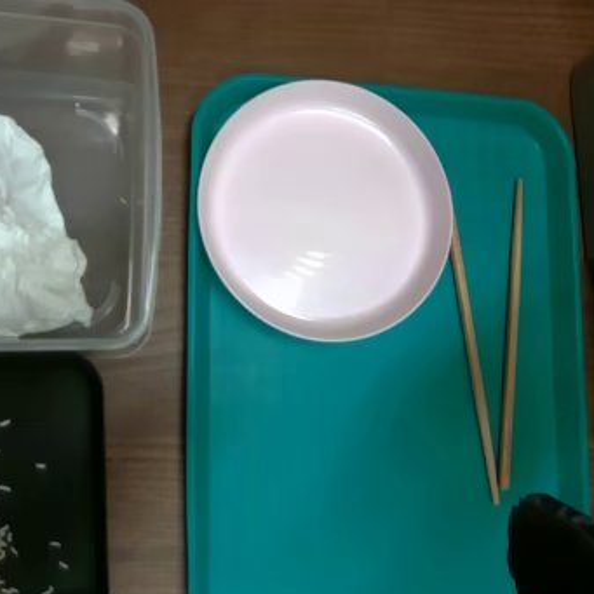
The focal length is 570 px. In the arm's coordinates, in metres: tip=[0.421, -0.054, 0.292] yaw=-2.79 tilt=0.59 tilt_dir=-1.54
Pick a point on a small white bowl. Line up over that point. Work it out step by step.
Small white bowl: pixel (323, 189)
Spot straight below the gripper: (151, 407)
Gap right in the image ~ 0.120 m
Gap up in the image ~ 0.158 m
Image right, in the arm's axes = (cos(yaw), sin(yaw)) = (cos(-2.79), sin(-2.79)) = (-0.939, -0.344)
Image up, in the arm's axes = (-sin(yaw), cos(yaw)) = (0.344, -0.939)
Move = gap right * image right + gap up * image up = 0.120 * (-0.939, -0.344) + 0.158 * (0.344, -0.939) = (-0.058, -0.190) m
New position = tip + move = (0.421, -0.054) + (-0.058, -0.190) = (0.363, -0.244) m
Distance to move = sqrt((-0.058)**2 + (-0.190)**2) = 0.199 m
Lined up before the move (within 0.02 m)? 0.199 >= 0.02, so no
